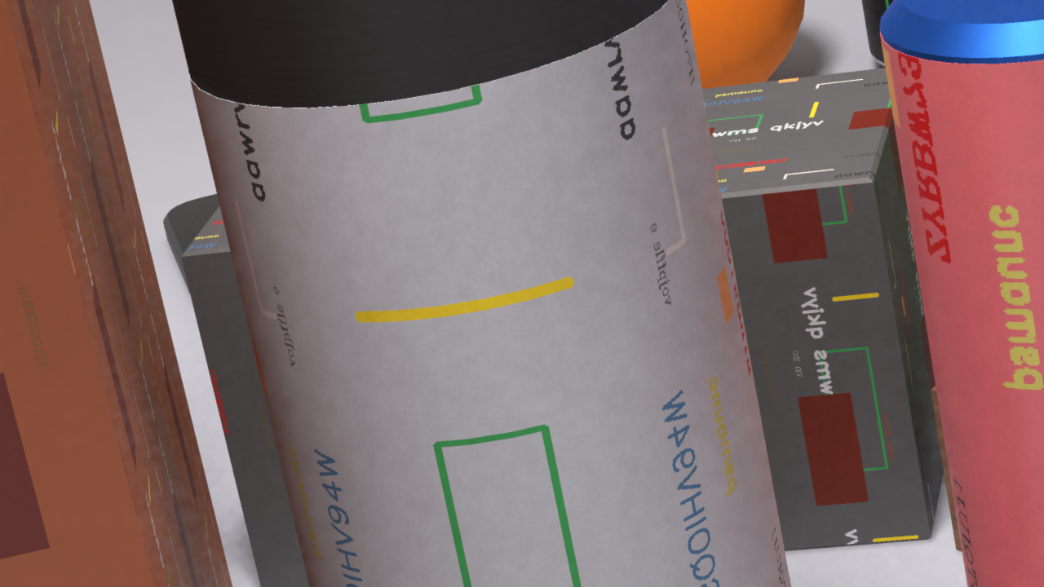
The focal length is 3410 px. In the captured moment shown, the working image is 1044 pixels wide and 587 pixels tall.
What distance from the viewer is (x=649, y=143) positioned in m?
0.498

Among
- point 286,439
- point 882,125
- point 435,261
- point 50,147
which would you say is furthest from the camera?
point 882,125

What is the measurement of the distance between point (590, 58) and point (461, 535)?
2.94 inches

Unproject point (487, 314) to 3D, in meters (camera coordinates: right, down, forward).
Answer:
(-0.005, 0.003, 0.493)

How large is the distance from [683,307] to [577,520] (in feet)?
0.116

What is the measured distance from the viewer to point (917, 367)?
0.664 metres

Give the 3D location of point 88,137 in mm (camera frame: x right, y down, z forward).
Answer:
(-68, -25, 536)

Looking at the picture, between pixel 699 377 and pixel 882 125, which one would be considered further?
pixel 882 125

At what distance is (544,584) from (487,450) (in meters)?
0.023

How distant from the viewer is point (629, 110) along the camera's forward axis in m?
0.494

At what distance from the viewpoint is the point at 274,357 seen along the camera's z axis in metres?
0.515

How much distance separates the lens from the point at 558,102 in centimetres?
48.6

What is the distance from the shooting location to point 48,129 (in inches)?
17.99

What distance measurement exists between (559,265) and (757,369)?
0.543ft

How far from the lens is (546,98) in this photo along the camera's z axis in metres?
0.485

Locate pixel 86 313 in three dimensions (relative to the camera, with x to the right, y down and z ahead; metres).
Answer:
(-0.058, 0.003, 0.450)

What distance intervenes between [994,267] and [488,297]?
8.6 cm

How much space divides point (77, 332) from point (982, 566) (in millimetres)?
177

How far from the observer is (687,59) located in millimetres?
508

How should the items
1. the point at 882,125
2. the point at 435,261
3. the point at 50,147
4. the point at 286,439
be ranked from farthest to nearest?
the point at 882,125 > the point at 286,439 > the point at 435,261 > the point at 50,147

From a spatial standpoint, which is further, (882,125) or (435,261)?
(882,125)

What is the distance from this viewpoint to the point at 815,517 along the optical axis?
66.2cm
